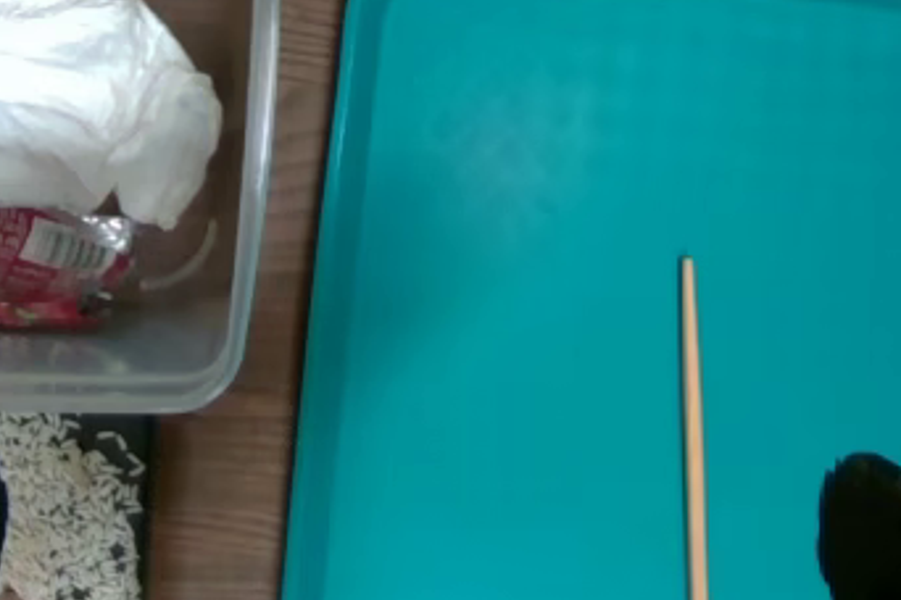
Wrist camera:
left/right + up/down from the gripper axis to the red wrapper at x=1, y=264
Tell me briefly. Shift 5.9 inches left and 3.5 inches down.
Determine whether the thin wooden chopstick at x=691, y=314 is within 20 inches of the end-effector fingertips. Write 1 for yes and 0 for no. 1
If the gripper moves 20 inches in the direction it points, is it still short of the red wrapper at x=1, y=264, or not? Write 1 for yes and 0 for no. 0
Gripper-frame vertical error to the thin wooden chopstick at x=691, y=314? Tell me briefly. You'd move 5.2 inches down.
